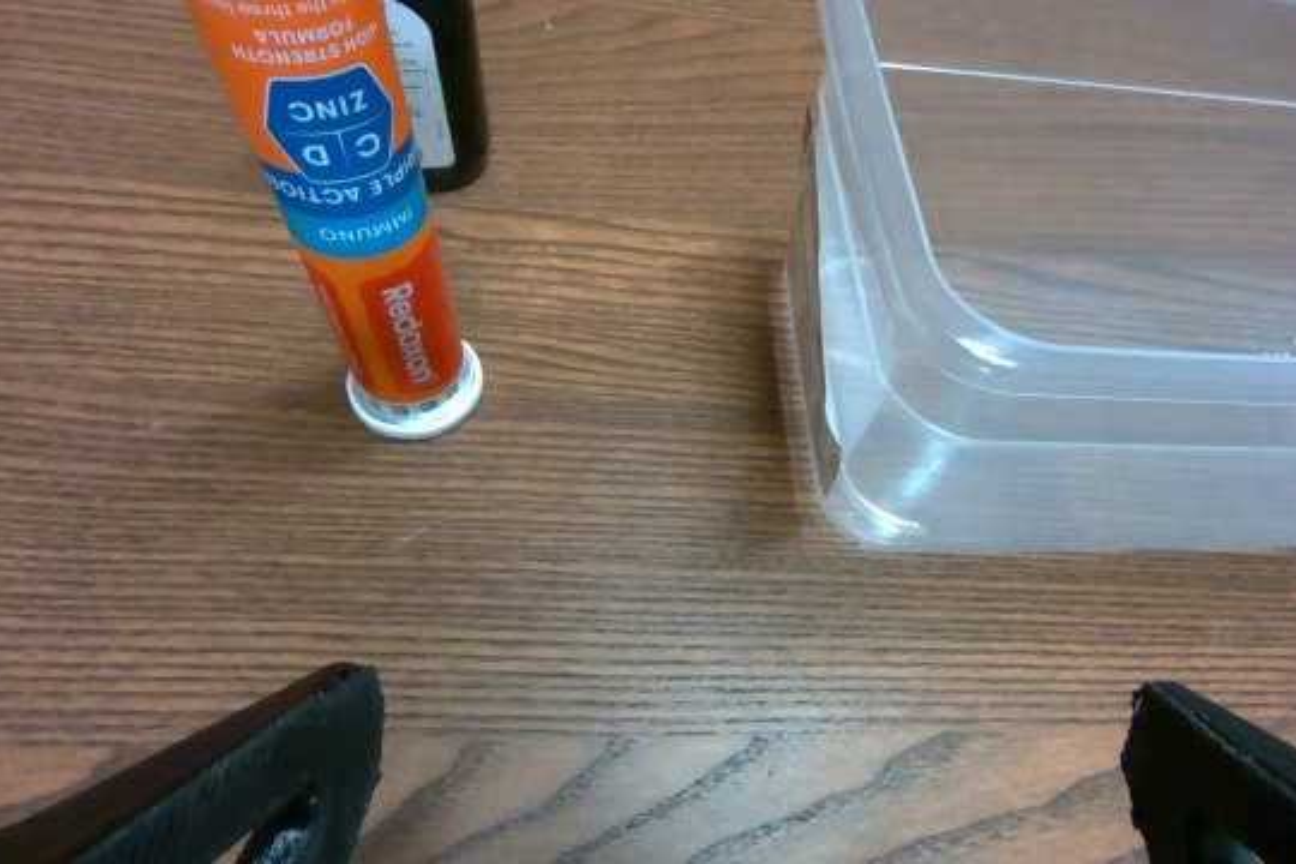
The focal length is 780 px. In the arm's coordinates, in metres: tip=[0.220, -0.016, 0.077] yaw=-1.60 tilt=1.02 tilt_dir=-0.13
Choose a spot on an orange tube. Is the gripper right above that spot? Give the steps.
Orange tube: at (303, 58)
Spot straight below the gripper: (678, 802)
Error right in the picture ≈ -0.073 m
Error up in the picture ≈ 0.089 m
Picture right, in the arm's axes = (cos(yaw), sin(yaw)) = (cos(-1.60), sin(-1.60)) = (-0.029, -1.000)
Picture up, in the arm's axes = (-sin(yaw), cos(yaw)) = (1.000, -0.029)
Move = error right * picture right + error up * picture up = -0.073 * (-0.029, -1.000) + 0.089 * (1.000, -0.029) = (0.091, 0.070) m
New position = tip + move = (0.220, -0.016) + (0.091, 0.070) = (0.311, 0.054) m
Distance to move = sqrt(0.091^2 + 0.070^2) = 0.115 m
Lined up (within 0.02 m)? 0.115 >= 0.02, so no
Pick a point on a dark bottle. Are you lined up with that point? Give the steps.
Dark bottle: at (438, 51)
Spot straight below the gripper: (678, 802)
Error right in the picture ≈ -0.081 m
Error up in the picture ≈ 0.177 m
Picture right, in the arm's axes = (cos(yaw), sin(yaw)) = (cos(-1.60), sin(-1.60)) = (-0.029, -1.000)
Picture up, in the arm's axes = (-sin(yaw), cos(yaw)) = (1.000, -0.029)
Move = error right * picture right + error up * picture up = -0.081 * (-0.029, -1.000) + 0.177 * (1.000, -0.029) = (0.179, 0.076) m
New position = tip + move = (0.220, -0.016) + (0.179, 0.076) = (0.399, 0.060) m
Distance to move = sqrt(0.179^2 + 0.076^2) = 0.194 m
Lined up (within 0.02 m)? 0.194 >= 0.02, so no
